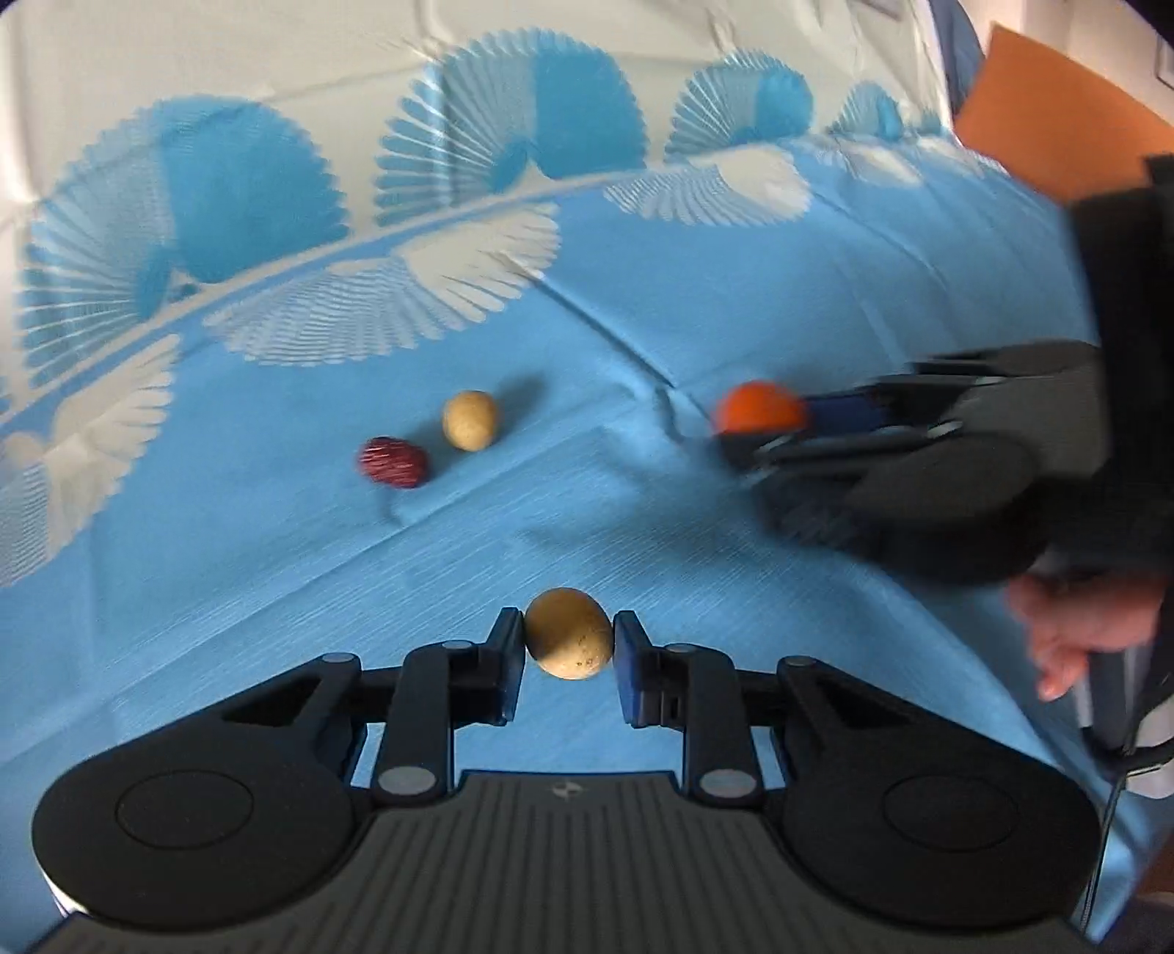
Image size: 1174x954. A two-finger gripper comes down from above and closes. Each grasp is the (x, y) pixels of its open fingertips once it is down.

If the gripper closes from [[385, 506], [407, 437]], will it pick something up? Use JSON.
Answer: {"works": true}

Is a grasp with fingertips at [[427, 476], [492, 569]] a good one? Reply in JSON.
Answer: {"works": false, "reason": "finger_hits_object"}

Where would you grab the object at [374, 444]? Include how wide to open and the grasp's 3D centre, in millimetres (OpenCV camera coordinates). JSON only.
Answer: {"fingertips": [[374, 528], [413, 419]], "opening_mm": 61, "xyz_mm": [-77, -9, 229]}

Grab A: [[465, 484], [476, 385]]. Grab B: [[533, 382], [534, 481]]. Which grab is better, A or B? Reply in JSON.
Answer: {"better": "A", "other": "misses"}

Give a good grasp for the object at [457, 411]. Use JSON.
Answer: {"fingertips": [[437, 404], [511, 459]]}

